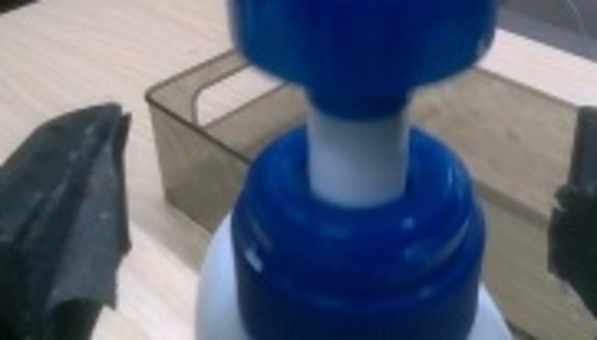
Which of the surface at (130, 61) or the bottle near (357, 252) is the shorter distance from the camera? Tell me briefly.
Answer: The bottle near (357, 252), I think.
Which is farther out, the surface at (179, 262) or the surface at (136, 87)? Tell me briefly.
Answer: It would be the surface at (136, 87).
Check the photo: how much farther is the surface at (183, 41) than the surface at (176, 186)? Tell me briefly.
Answer: The surface at (183, 41) is 185 mm farther back.
camera to the surface at (321, 140) distance pls
Tell me briefly.
Answer: Maybe 91 mm.
how far apart the bottle near (357, 252) and the surface at (183, 41)
Tell me briefly.
Answer: My estimate is 542 mm.
How long would a straight line from the surface at (176, 186) to the surface at (136, 87) be? Tell me briefly.
Answer: Approximately 155 mm.
